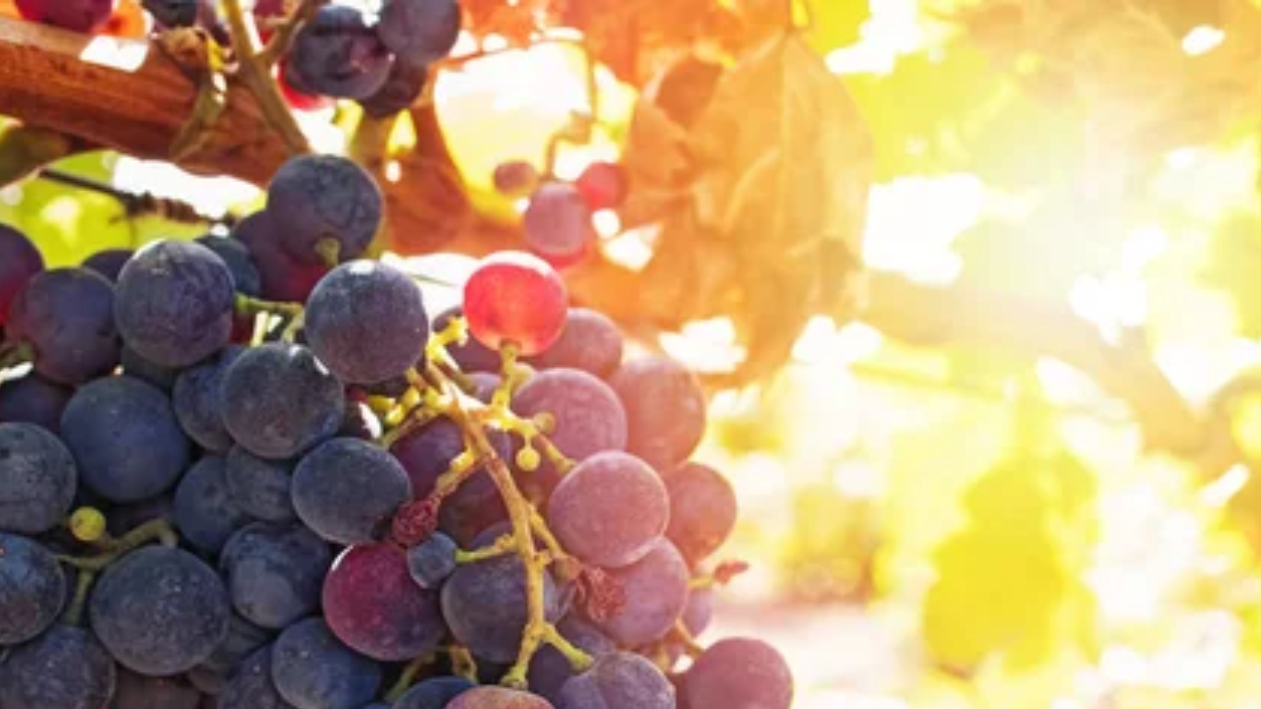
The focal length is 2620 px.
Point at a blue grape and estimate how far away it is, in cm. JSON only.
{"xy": [158, 610], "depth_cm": 27.8}
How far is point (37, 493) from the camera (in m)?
0.279
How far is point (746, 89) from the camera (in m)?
0.350
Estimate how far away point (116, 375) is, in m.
0.291
